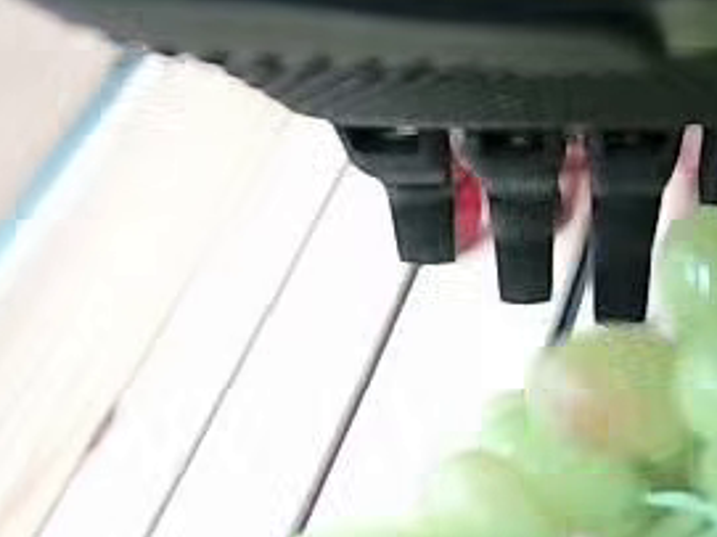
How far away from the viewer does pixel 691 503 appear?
0.331 ft

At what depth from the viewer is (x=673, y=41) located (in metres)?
0.060

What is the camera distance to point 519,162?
0.343 feet

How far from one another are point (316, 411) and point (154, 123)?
161mm

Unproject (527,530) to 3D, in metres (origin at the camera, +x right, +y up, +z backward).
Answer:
(0.022, -0.036, -0.105)

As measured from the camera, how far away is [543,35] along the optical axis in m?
0.061

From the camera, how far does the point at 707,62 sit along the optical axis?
6.3 centimetres

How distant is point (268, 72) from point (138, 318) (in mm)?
282

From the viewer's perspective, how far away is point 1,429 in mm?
314

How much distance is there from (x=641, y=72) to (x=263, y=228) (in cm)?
26.2

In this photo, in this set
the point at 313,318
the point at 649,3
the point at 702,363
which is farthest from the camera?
the point at 313,318

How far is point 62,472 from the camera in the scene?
0.320 metres

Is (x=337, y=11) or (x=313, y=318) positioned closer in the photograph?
(x=337, y=11)

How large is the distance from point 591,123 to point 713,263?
35mm

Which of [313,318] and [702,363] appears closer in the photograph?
[702,363]

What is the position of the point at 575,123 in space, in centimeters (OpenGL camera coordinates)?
(2.1, 1.4, -7.7)

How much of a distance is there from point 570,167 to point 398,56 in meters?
0.163

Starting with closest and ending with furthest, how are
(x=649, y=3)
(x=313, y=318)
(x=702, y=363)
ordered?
(x=649, y=3) < (x=702, y=363) < (x=313, y=318)

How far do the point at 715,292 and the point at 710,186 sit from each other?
0.053 ft

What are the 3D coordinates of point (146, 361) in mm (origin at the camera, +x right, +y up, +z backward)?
(-74, -35, -317)

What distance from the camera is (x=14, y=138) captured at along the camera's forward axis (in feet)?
1.091

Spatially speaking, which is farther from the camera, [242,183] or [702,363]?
[242,183]

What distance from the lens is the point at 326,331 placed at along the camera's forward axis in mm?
266
